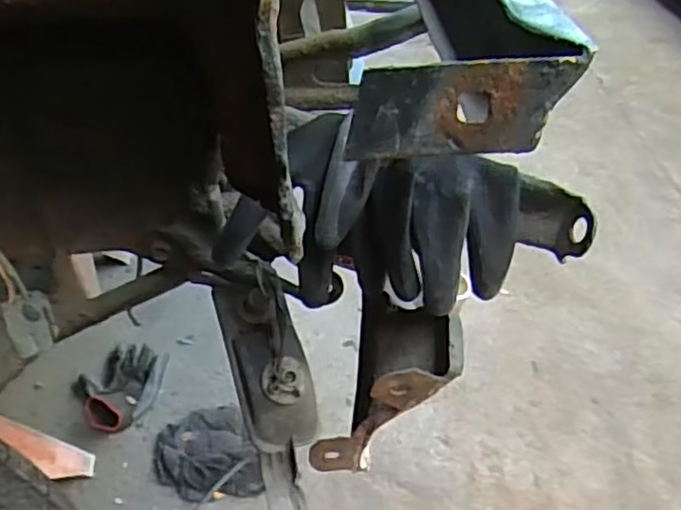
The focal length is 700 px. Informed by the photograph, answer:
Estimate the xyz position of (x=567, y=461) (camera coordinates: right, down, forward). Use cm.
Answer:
(35.5, 32.2, 108.7)

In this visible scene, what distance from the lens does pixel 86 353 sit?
49.31 inches

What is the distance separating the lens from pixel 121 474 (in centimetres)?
103.2

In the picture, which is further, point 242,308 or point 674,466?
point 674,466

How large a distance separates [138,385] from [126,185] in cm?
73.4

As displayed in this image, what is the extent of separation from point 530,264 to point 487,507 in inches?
26.06

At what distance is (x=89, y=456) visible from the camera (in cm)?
104.8

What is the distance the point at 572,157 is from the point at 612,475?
3.670 feet

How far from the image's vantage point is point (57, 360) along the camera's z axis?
1.22m

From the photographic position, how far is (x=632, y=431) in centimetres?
114.3

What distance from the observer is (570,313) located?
1389 mm

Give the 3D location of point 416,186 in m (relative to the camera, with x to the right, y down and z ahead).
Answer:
(0.038, -0.034, 0.344)

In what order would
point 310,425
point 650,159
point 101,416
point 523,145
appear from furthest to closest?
1. point 650,159
2. point 101,416
3. point 310,425
4. point 523,145

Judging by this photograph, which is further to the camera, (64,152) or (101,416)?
(101,416)

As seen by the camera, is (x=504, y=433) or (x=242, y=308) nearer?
(x=242, y=308)

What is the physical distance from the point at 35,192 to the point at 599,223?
4.848 feet

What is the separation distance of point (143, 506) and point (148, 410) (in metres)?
0.18

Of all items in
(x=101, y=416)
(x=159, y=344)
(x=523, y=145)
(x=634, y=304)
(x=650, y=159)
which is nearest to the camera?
(x=523, y=145)

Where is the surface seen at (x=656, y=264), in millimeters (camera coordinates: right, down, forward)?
(687, 22, 1512)

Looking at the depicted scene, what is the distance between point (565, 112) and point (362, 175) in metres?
2.09

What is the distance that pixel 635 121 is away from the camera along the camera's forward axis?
2093 millimetres

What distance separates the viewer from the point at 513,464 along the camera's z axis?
1085mm

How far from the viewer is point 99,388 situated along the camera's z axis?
1.16m
